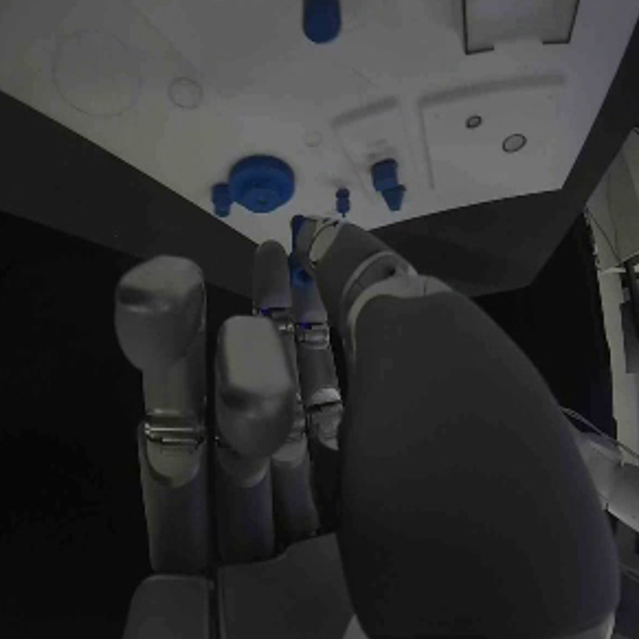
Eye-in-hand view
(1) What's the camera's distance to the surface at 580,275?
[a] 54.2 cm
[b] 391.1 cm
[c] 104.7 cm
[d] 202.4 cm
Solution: c
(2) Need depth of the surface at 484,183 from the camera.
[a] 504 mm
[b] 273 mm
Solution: b
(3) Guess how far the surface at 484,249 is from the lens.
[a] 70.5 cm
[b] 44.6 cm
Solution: b
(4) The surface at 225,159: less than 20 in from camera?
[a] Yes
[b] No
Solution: a
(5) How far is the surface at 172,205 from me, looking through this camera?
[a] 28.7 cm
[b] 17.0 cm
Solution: a
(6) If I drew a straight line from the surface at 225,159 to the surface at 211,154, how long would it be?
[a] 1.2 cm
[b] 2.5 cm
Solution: a
